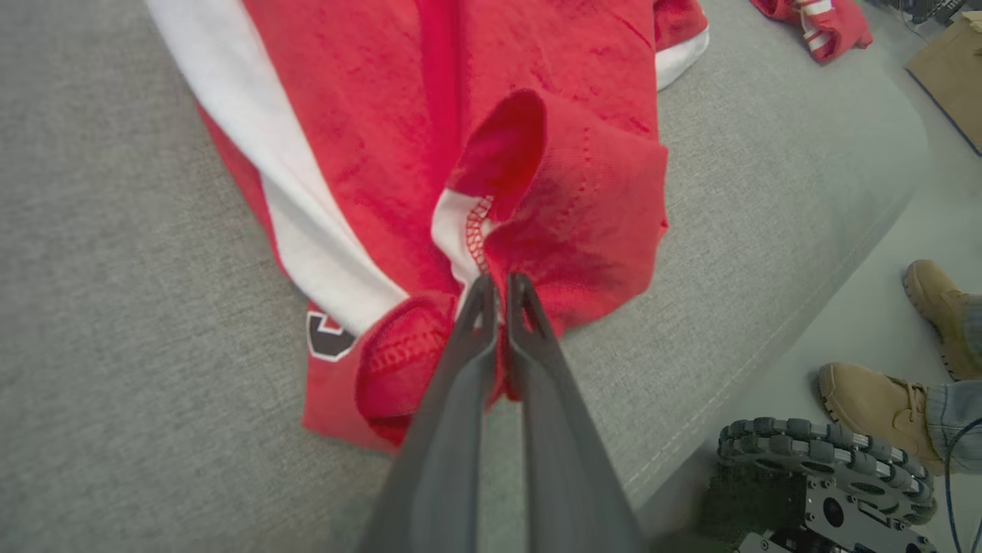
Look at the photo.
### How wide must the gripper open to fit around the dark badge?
0.013 metres.

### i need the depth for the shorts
0.113 metres.

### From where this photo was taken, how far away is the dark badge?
0.101 metres.

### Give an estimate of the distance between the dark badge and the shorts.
0.067 metres.

